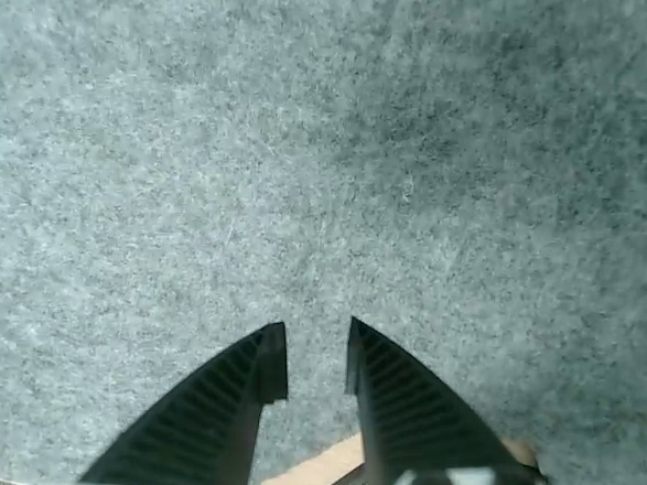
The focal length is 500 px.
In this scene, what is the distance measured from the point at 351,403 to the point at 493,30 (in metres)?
0.152

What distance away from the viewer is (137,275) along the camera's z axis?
0.193m

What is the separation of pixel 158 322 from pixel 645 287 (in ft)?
0.633

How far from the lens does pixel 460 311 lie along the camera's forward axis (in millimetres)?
199

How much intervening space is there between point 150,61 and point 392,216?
100mm

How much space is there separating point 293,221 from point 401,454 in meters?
0.113

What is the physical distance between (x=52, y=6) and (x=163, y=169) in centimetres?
6.1

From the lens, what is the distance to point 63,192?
0.596 feet

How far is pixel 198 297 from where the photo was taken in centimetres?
19.6

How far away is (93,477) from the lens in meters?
0.078

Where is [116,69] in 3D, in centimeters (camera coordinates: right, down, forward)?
(-7.0, -5.8, 16.8)

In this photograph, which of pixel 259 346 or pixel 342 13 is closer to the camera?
pixel 259 346

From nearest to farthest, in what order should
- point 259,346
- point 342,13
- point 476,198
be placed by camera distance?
point 259,346, point 342,13, point 476,198

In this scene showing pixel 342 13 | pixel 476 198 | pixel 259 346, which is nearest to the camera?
pixel 259 346

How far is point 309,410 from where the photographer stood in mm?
214

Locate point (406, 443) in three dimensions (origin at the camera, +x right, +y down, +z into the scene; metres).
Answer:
(0.015, 0.036, 0.088)

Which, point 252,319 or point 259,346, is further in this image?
point 252,319

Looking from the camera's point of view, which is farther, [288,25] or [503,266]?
[503,266]

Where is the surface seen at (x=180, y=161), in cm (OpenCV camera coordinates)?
(-5.1, -2.9, 17.8)

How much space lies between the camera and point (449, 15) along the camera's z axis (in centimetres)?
16.4

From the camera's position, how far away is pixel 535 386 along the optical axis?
0.210 meters

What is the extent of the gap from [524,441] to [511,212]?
10.6 cm

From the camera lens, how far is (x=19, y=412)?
213mm
